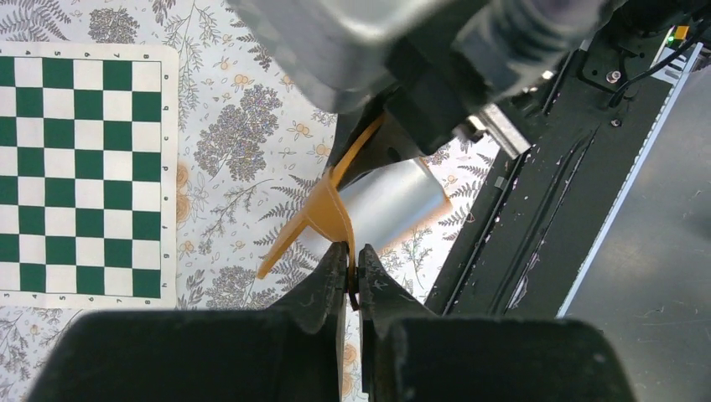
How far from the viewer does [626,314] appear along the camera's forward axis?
442 mm

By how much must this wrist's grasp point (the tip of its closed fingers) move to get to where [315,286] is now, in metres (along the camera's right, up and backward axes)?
(-0.009, -0.003, 0.054)

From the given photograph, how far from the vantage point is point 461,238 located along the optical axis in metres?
0.444

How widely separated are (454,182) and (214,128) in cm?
30.3

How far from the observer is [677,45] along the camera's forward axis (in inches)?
16.73

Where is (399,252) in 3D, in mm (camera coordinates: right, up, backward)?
(52, -59, -447)

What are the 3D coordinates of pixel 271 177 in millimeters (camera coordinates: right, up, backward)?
(-106, 33, -445)

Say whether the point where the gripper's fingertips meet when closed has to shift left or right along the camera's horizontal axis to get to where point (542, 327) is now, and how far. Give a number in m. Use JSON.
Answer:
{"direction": "right", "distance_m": 0.019}

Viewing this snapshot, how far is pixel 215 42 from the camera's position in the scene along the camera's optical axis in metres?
0.437

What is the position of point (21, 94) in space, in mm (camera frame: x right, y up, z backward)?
(-416, 137, -443)

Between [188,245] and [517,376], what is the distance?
0.481 meters

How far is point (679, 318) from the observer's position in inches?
17.37

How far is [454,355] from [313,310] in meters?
0.052

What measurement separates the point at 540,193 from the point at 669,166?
0.515 feet

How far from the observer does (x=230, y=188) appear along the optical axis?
447mm

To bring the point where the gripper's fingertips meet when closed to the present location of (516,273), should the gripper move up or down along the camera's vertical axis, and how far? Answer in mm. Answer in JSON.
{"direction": "down", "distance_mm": 66}

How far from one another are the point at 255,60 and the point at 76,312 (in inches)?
15.61

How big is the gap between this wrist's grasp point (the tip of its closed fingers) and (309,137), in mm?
314

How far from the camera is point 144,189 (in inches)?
17.66

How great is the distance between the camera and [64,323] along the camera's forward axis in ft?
1.521

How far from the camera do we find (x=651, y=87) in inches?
16.70

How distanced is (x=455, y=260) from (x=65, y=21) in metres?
0.563
